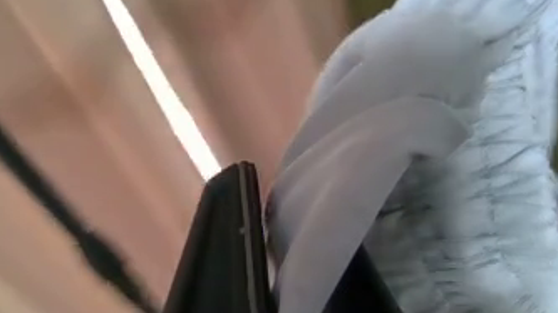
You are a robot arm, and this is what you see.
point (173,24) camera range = 60.9 cm
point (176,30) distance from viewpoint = 61.6 cm
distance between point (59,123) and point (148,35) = 15.4 cm
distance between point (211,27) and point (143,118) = 13.8 cm
